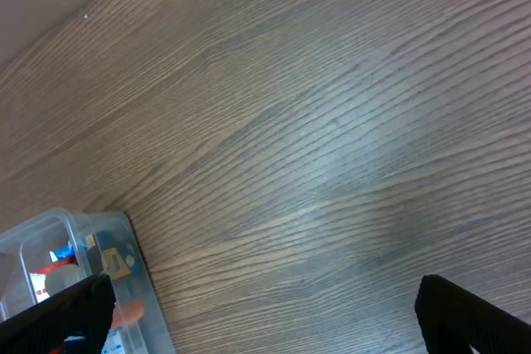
Please estimate how far the container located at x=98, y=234 lies ahead of the gripper tips along its pointing axis.
Answer:
0.229 m
I need to line up with the container. How far sideways?
Answer:
Left by 0.186 m
